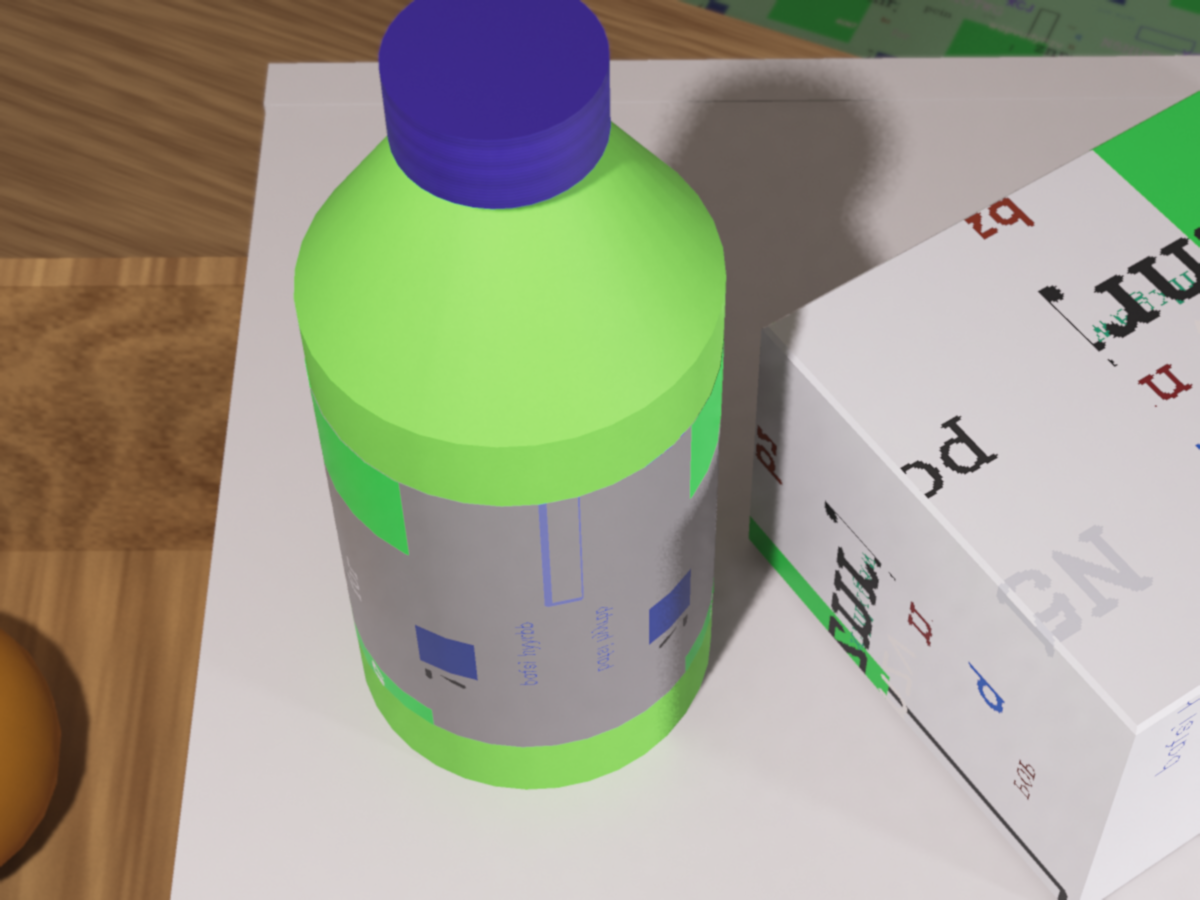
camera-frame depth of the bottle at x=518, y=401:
12.6 inches
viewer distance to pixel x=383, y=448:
13.1 inches
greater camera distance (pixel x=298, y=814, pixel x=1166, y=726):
pixel x=298, y=814
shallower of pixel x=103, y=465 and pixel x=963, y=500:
pixel x=963, y=500
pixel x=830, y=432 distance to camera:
14.9 inches
